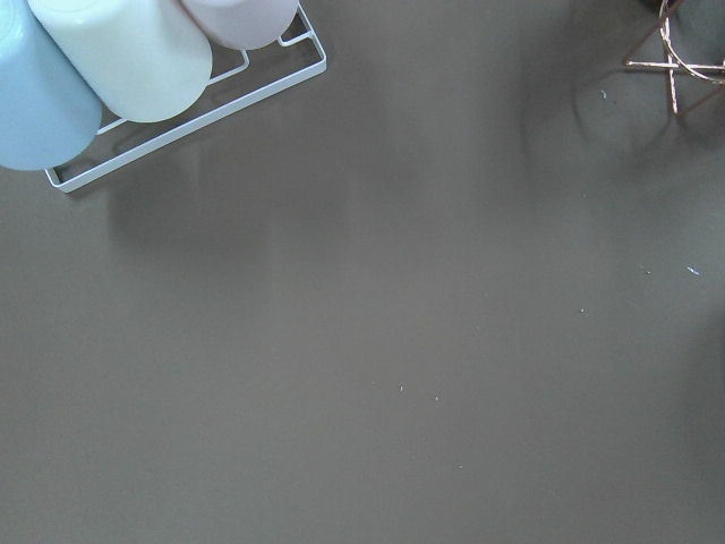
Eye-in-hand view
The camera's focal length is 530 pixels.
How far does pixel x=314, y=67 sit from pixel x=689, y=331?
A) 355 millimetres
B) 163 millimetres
A)
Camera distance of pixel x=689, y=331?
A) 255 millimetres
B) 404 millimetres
B)
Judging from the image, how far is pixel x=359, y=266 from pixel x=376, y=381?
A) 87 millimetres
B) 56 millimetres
A)
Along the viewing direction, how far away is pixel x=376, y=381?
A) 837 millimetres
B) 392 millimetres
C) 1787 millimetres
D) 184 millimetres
B)
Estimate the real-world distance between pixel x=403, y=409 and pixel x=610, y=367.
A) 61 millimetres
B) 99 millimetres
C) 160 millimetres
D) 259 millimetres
C)
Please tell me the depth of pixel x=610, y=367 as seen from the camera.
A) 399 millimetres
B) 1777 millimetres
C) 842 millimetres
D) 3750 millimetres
A)
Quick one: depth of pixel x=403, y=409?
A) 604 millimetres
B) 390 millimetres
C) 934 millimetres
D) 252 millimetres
B)
